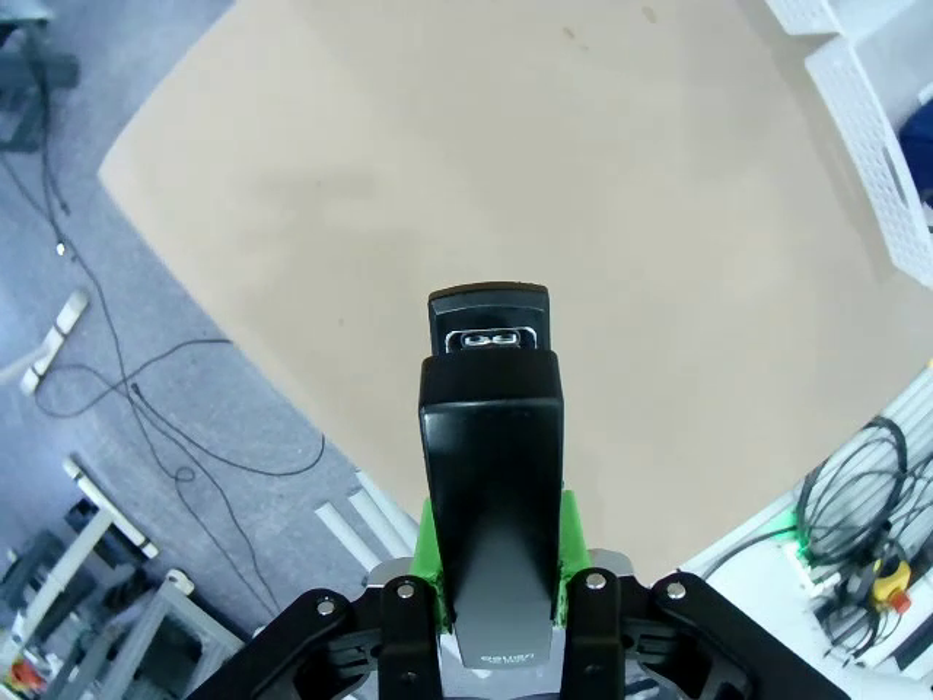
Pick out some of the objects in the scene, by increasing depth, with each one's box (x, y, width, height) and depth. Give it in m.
1. black cable: [796, 416, 115, 150]; 0.667 m
2. black cable: [822, 601, 59, 60]; 0.718 m

